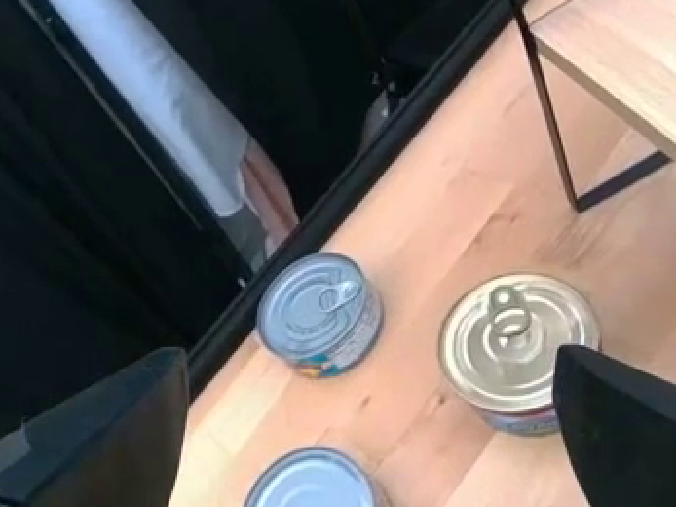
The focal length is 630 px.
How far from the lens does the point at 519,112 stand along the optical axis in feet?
1.694

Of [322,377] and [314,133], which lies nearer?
[322,377]

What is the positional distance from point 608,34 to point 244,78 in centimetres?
116.0

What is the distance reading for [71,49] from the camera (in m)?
1.152

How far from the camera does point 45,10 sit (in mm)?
1091

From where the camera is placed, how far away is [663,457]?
78 millimetres

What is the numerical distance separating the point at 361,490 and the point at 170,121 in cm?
110.2

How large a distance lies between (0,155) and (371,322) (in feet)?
3.211

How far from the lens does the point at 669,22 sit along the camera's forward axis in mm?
288

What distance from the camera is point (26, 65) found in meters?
1.105

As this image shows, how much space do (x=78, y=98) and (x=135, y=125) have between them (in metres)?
0.130

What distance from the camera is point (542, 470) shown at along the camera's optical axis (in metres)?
0.345

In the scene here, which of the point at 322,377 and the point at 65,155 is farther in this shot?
the point at 65,155

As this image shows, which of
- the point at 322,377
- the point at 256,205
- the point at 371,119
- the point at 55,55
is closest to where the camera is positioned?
the point at 322,377

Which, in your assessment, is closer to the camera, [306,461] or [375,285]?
[306,461]

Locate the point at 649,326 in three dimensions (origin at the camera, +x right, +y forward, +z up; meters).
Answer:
(0.177, 0.367, -0.042)

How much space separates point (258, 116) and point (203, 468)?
3.544 ft

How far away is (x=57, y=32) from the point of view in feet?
3.681

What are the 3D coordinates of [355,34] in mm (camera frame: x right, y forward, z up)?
(48, 1851, 634)

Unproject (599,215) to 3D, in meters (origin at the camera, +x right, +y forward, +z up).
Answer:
(0.172, 0.427, 0.025)

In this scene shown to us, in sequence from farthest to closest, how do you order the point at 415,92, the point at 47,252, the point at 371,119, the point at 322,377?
1. the point at 371,119
2. the point at 47,252
3. the point at 415,92
4. the point at 322,377

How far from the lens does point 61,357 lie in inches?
54.06

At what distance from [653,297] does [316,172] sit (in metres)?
1.266
